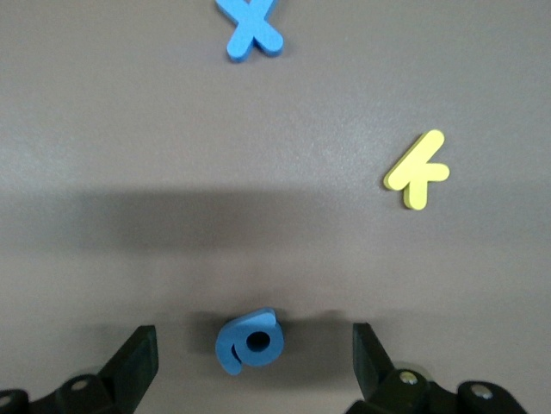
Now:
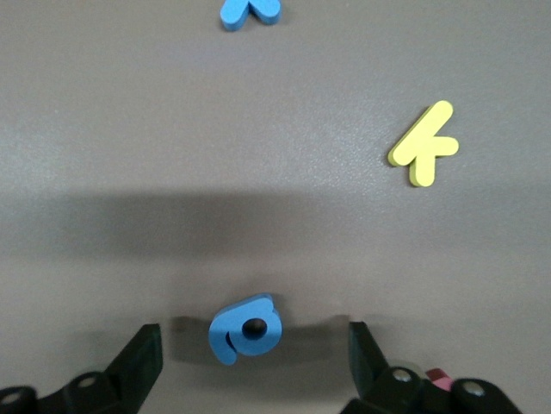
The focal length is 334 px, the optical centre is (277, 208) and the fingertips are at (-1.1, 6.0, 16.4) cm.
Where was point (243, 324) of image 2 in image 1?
[248, 337]
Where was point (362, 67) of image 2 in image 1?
[359, 97]
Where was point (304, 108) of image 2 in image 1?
[305, 135]
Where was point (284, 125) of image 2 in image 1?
[286, 150]
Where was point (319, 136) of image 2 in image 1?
[319, 161]
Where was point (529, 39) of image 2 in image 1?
[515, 71]
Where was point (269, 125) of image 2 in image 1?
[272, 150]
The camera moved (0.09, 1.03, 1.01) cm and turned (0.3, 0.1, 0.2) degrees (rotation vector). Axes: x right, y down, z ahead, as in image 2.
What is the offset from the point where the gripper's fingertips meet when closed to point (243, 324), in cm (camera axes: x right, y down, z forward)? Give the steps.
In image 1: (248, 337)
Lens distortion: small
With the camera's turn undone = (248, 337) rotated by (-0.3, -0.1, -0.2) degrees = (248, 339)
Shift in y = 339 - 324 = 15 px
Pixels from centre = 339 - 208 = 131 px
Depth = (focal length * move down - pixels from centre * move ahead) / shift = (334 * 1.03 - 131 * 1.01) / 15 = (344.02 - 132.31) / 15 = 211.71 / 15 = 14.1 cm
Right of the camera = (x - centre x) * depth / focal length = (243 - 277) * 14.1 / 334 = -1.4 cm
Down from the camera = (y - centre y) * depth / focal length = (324 - 208) * 14.1 / 334 = 4.9 cm
Offset = (right, down, depth) - fingertips = (-1.4, 4.9, 14.1) - (-1.1, 6.0, 16.4) = (-0.3, -1.1, -2.3) cm
Would closing now pinch that exact spot? maybe
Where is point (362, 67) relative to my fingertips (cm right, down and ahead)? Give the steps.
In image 1: (359, 97)
Lens distortion: small
With the camera's turn undone = (359, 97) rotated by (-0.3, -0.1, -0.2) degrees = (358, 99)
Shift in y = 99 - 67 = 32 px
Pixels from centre = 99 - 208 = -109 px
Depth = (focal length * move down - pixels from centre * move ahead) / shift = (334 * 1.03 - (-109) * 1.01) / 32 = (344.02 - (-110.09)) / 32 = 454.11 / 32 = 14.2 cm
Right of the camera = (x - centre x) * depth / focal length = (362 - 277) * 14.2 / 334 = 3.6 cm
Down from the camera = (y - centre y) * depth / focal length = (67 - 208) * 14.2 / 334 = -6.0 cm
Offset = (right, down, depth) - fingertips = (3.6, -6.0, 14.2) - (-1.1, 6.0, 16.4) = (4.7, -12.0, -2.2) cm
Would closing now pinch that exact spot? no
